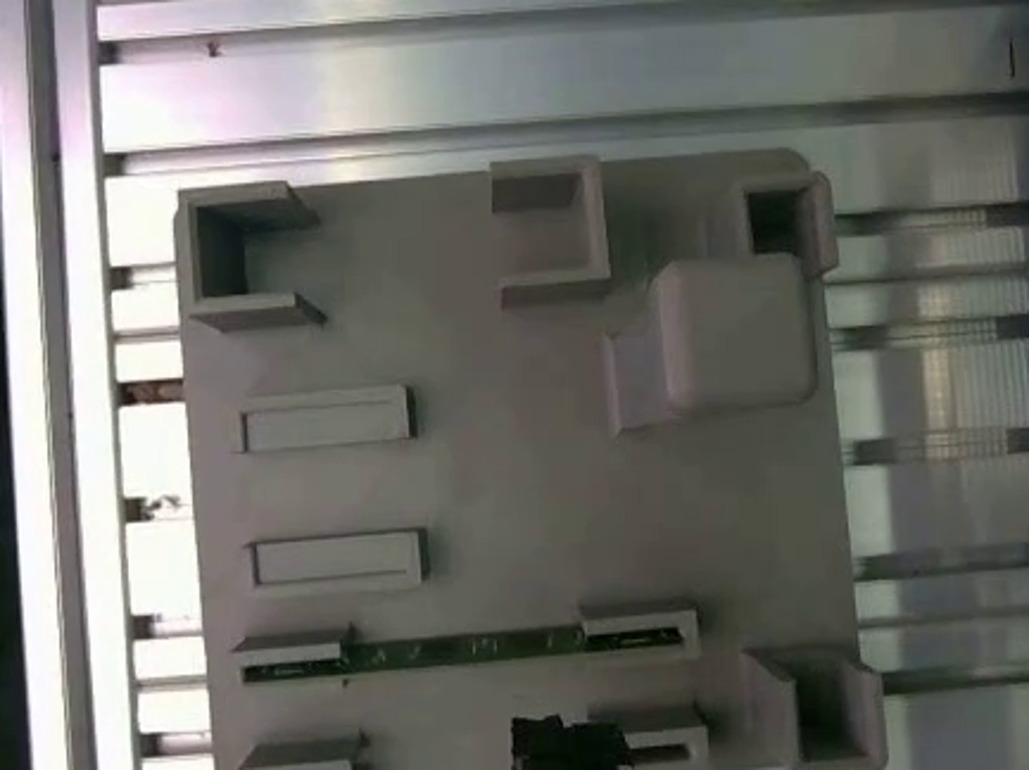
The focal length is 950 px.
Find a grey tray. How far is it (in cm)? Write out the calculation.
Position in the image: (464, 369)
Endpoints: (195, 505), (842, 457)
Size in the image = √((842 - 195)² + (505 - 457)²) = 649 px
Real size ≈ 21.7 cm
Distance from the camera = focal length · real size / size in the image = 950 · 21.7 / 649 = 31.8 cm
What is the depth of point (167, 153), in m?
0.326
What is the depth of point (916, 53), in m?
0.329
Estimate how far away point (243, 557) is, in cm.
30.0
